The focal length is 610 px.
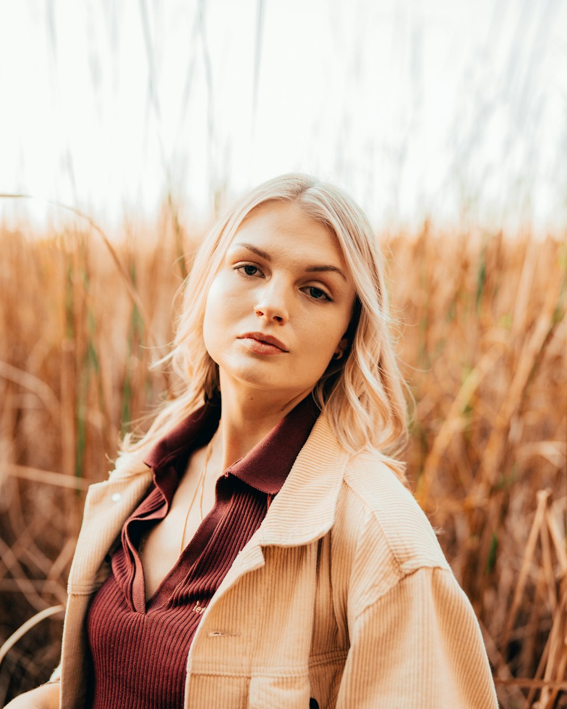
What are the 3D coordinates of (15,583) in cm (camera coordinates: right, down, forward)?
(-72, 61, 163)

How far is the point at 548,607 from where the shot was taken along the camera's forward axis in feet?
5.11

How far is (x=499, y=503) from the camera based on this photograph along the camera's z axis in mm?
1245

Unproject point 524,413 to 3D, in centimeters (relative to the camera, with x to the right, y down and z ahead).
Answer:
(49, 12, 124)

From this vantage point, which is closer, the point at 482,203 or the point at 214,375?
the point at 214,375

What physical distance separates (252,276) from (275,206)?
104 mm

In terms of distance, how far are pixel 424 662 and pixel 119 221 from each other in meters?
1.26

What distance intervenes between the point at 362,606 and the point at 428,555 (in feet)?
0.29

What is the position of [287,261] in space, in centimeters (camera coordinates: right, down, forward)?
(1, -12, 77)

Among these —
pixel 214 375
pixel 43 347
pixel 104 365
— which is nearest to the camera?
pixel 214 375

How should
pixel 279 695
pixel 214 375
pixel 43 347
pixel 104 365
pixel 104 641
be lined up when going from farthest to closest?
pixel 43 347 → pixel 104 365 → pixel 214 375 → pixel 104 641 → pixel 279 695

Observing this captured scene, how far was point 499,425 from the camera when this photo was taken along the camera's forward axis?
4.18 ft

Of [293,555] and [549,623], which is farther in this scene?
[549,623]

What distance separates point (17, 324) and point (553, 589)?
1586 mm

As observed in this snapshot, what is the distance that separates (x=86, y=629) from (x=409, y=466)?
87 cm

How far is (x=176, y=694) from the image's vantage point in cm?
72

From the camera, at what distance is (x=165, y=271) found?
1.60 meters

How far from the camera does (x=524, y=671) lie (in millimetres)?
1392

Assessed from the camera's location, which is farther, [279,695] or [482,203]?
[482,203]

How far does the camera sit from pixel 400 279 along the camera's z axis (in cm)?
165

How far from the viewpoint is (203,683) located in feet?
2.24

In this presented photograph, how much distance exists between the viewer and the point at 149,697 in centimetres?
74

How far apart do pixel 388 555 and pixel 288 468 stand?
0.65 feet
